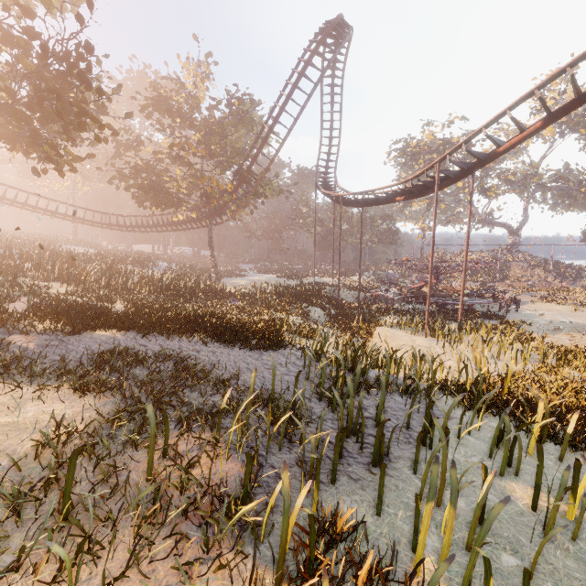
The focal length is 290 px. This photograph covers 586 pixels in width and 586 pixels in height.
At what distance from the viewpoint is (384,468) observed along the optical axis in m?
3.31

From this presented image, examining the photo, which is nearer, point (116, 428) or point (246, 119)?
point (116, 428)

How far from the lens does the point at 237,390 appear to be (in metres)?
6.33

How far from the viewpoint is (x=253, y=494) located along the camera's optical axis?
3.57 metres

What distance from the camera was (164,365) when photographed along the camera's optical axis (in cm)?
709

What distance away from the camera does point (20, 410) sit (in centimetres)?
448

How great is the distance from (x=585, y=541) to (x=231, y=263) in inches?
2888

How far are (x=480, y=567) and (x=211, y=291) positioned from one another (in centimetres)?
2267

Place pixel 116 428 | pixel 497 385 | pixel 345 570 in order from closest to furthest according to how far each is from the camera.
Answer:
pixel 345 570
pixel 116 428
pixel 497 385

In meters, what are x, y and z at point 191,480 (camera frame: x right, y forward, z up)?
(-1.26, 3.64, -2.32)

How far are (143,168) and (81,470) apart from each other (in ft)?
94.0

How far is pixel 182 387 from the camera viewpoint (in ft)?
20.3

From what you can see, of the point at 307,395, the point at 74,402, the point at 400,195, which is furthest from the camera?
the point at 400,195

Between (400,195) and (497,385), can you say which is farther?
(400,195)

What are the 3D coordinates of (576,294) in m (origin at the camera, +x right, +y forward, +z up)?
(33.37, 34.50, -0.16)

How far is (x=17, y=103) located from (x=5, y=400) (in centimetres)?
1096

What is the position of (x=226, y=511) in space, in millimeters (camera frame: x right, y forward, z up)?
(-711, 3137, -2338)

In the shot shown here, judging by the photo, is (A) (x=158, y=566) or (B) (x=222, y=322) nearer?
(A) (x=158, y=566)

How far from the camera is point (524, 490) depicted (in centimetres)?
426

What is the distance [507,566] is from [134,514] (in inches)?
153

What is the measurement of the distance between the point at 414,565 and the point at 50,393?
6.06 m

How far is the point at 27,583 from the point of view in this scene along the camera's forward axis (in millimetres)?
2225

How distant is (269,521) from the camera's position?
10.6ft
